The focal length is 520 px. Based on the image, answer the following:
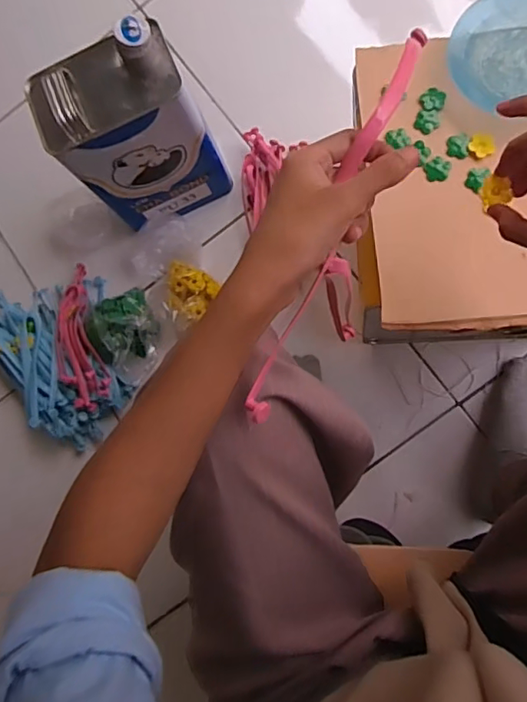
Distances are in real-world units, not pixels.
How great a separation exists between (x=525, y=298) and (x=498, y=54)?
22.6 cm

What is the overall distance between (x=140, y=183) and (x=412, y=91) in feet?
1.146

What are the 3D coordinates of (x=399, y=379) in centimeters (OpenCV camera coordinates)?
(18.3, 3.9, 70.2)

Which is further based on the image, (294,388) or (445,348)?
(445,348)

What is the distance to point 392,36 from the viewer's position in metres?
0.830

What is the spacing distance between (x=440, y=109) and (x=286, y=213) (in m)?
0.298

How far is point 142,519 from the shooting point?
11.92 inches

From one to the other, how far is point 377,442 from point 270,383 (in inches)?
16.05

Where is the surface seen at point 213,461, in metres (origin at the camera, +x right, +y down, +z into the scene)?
(-0.032, 0.071, 0.333)

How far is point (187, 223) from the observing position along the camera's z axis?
29.63 inches

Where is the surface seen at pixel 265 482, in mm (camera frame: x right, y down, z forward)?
(1, 87, 345)

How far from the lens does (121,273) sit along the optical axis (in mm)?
794

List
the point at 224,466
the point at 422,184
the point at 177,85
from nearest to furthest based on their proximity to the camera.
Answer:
the point at 224,466 → the point at 422,184 → the point at 177,85

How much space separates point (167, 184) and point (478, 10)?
0.399m

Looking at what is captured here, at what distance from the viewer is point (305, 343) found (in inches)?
28.23

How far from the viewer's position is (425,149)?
48.4cm

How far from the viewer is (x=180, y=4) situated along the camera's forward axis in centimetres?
84.1

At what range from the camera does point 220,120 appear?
77.4cm

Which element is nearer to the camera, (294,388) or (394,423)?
(294,388)

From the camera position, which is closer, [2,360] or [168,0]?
[2,360]

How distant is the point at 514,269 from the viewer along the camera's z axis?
48.9cm

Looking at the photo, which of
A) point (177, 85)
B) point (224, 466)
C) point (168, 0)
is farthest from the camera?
point (168, 0)

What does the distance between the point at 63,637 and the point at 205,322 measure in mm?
172
